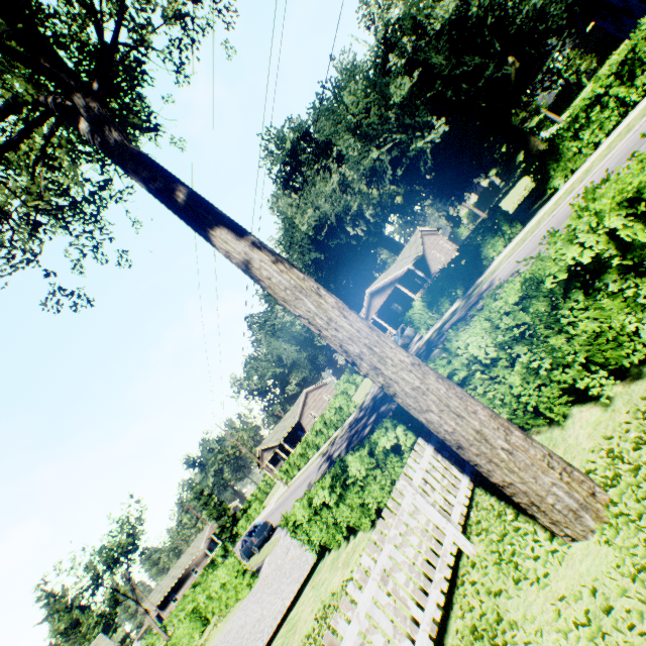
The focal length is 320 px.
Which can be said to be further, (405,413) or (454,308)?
(454,308)

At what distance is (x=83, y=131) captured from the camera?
20.4 feet

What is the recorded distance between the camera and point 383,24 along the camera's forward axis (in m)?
18.0

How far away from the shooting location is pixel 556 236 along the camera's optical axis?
4.93 m

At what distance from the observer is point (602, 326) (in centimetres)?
436

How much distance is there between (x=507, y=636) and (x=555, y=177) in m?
20.4

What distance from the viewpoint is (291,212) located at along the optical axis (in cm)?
6153

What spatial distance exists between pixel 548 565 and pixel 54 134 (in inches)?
636

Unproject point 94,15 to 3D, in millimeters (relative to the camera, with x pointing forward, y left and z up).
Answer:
(6508, 4606, 6193)

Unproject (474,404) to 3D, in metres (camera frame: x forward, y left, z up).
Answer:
(4.05, -1.91, -1.02)

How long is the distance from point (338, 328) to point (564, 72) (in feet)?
69.6

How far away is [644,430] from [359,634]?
20.0 ft

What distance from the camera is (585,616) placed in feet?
10.1

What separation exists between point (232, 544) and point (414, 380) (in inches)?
2600

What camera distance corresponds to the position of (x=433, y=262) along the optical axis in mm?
36969

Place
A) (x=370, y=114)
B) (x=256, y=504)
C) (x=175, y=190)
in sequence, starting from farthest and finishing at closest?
(x=256, y=504)
(x=370, y=114)
(x=175, y=190)

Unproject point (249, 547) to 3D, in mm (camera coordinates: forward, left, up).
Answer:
(24828, 5625, -17263)

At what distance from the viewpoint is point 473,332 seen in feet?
17.5

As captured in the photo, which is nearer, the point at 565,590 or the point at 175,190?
the point at 565,590

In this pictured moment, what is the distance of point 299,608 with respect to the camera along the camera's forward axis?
995cm

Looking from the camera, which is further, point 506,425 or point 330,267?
point 330,267

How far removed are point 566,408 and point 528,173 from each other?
17376mm

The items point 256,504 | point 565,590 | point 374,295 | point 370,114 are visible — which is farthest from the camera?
point 256,504
